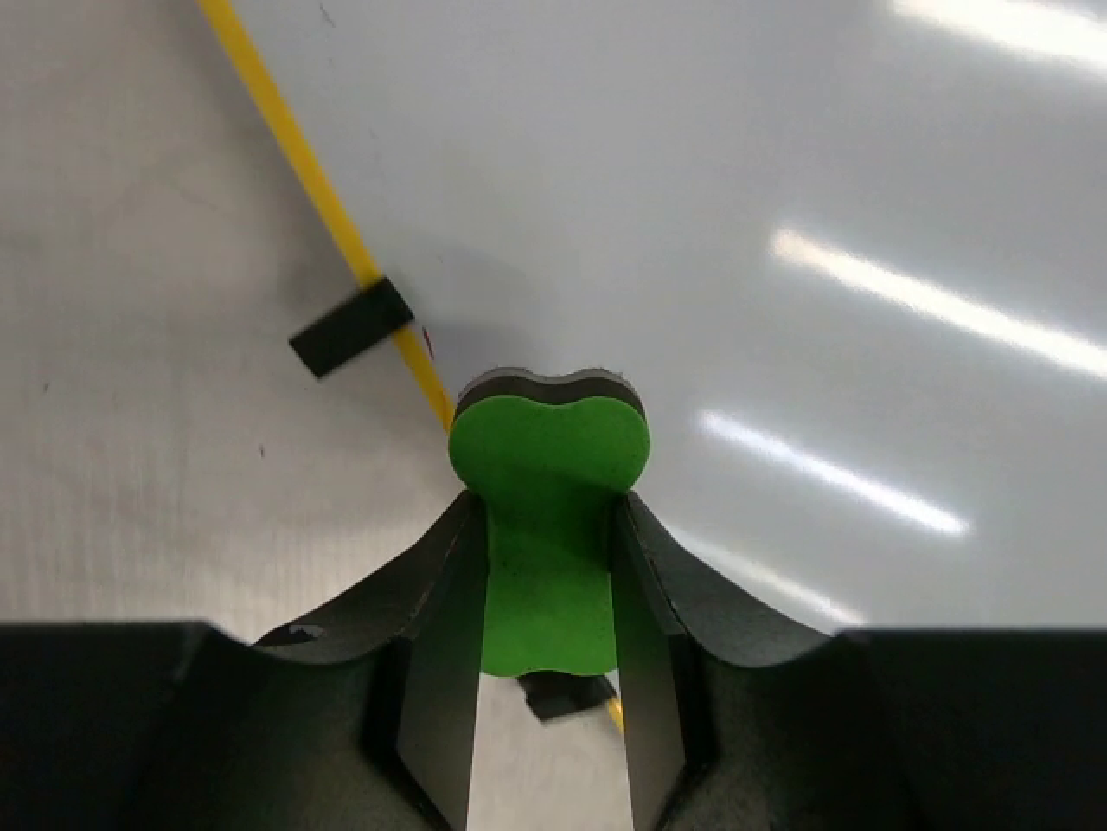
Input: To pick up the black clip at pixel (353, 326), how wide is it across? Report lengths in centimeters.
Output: About 1.4 cm, judging by the image.
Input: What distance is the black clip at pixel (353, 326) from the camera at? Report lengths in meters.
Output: 0.191 m from the camera.
